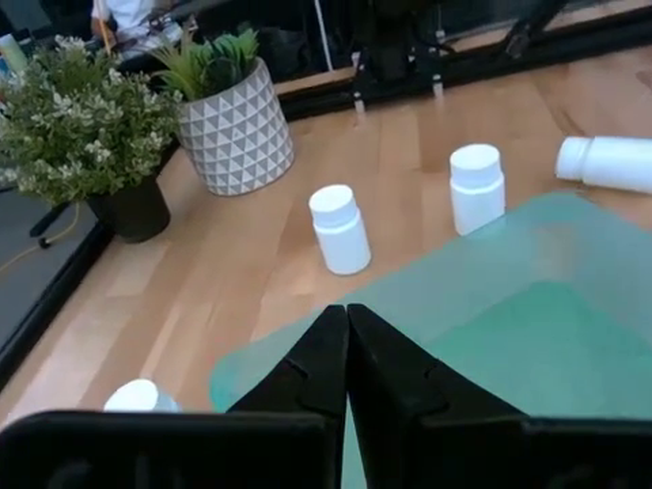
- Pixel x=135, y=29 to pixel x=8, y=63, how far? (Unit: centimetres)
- 56.8 cm
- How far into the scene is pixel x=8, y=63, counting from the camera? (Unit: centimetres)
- 182.7 cm
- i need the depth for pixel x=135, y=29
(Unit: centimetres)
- 199.8 cm
